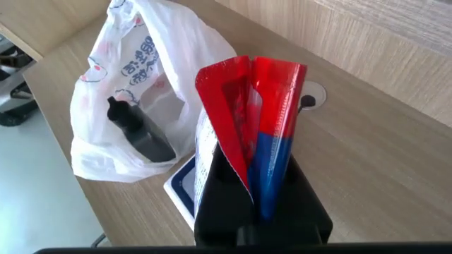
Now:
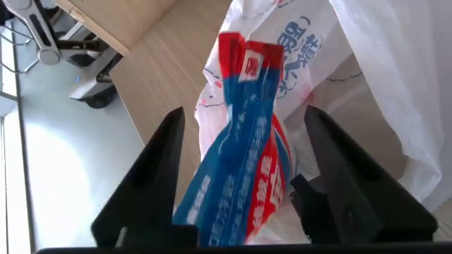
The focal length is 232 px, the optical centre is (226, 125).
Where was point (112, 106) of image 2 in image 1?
[27, 124]
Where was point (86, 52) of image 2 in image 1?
[1, 67]
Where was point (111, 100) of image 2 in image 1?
[26, 118]
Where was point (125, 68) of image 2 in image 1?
[38, 69]
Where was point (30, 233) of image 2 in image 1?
out of view
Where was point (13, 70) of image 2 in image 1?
out of view
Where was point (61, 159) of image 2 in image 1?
out of view
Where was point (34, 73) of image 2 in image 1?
out of view
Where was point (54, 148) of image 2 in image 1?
out of view
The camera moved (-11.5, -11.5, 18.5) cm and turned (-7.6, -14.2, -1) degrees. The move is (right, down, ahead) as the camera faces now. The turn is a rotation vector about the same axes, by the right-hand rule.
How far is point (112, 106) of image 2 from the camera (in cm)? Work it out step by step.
In image 1: (27, 124)
Lens distortion: small
Without the rotation = (27, 124) rotated by (7.6, 14.2, 1) degrees = (110, 93)
Disparity in y = 93 - 106 = -13 px
Pixels from centre = 93 - 125 = -32 px
Depth = (focal length * move down - pixels from centre * move ahead) / disparity = (232 * (-11.5) - (-32) * 18.5) / (-13) = (-2668 - (-592)) / (-13) = -2076 / (-13) = 159.7 cm
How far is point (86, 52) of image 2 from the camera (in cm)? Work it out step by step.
In image 1: (1, 67)
Lens distortion: small
Without the rotation = (1, 67) rotated by (7.6, 14.2, 1) degrees = (88, 43)
Disparity in y = 43 - 52 = -9 px, too small to triangulate
Depth by eye: about 147.6 cm
